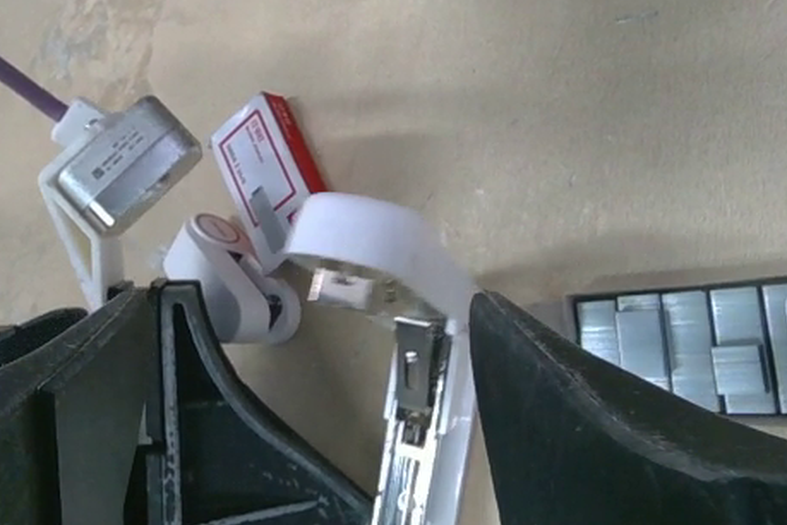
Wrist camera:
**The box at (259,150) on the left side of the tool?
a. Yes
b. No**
a

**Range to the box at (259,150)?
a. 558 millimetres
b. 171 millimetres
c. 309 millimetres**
c

